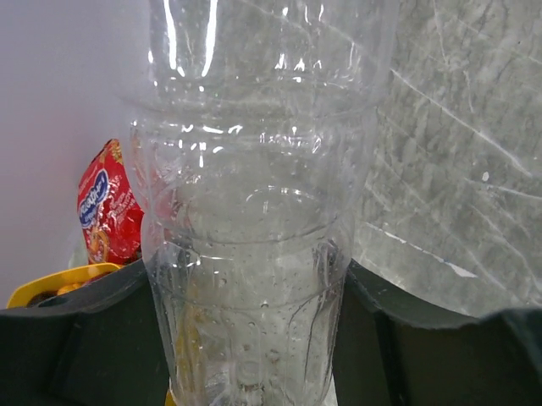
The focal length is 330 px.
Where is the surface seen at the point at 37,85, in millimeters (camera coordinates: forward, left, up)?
(507, 359, 186)

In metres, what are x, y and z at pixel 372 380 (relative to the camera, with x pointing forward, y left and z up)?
(0.080, -0.025, -0.042)

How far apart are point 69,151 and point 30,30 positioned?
0.192 meters

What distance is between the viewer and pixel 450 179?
0.311 meters

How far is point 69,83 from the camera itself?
537 millimetres

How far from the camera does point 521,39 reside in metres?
0.301

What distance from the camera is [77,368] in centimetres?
6.4

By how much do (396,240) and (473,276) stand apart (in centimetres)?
7.1

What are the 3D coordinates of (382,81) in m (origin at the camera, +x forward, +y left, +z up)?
(0.364, -0.124, 0.137)

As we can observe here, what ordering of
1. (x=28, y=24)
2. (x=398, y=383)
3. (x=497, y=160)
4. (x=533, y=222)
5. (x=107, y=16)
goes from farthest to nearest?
(x=107, y=16) > (x=28, y=24) > (x=497, y=160) > (x=533, y=222) > (x=398, y=383)

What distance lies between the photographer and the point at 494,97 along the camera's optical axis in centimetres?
30.4

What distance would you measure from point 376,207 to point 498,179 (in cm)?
10.9

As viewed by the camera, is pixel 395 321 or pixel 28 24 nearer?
pixel 395 321

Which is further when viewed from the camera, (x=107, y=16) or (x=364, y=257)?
(x=107, y=16)

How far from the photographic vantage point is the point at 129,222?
0.493m

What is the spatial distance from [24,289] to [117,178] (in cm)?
21.3

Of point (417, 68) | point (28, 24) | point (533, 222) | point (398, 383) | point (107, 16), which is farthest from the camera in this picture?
point (107, 16)

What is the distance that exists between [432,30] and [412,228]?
21.2 cm

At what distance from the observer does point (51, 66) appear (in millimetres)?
509

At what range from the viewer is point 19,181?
1.778 ft

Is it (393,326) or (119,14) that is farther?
(119,14)

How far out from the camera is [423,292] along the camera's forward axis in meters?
0.305

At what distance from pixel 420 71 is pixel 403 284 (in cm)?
22.1
